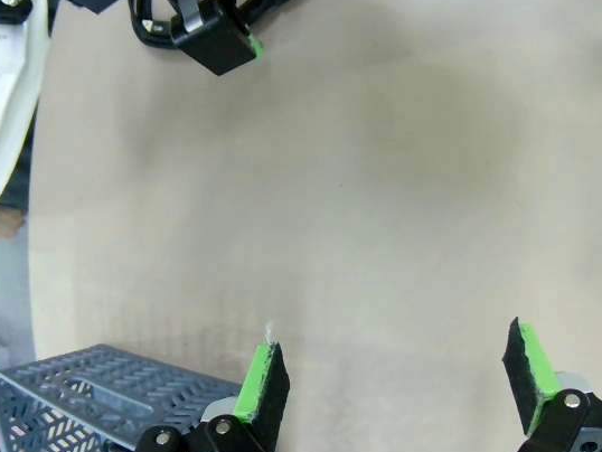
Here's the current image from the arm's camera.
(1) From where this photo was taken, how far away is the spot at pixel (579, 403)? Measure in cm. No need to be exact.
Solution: approx. 8 cm
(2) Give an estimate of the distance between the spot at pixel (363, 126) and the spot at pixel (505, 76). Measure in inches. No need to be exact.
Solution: approx. 4 in
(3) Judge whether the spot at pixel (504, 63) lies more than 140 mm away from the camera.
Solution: yes
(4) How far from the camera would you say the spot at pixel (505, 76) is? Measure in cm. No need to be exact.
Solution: approx. 23 cm
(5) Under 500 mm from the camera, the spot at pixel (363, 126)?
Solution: yes
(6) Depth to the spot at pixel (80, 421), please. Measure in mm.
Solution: approx. 201 mm
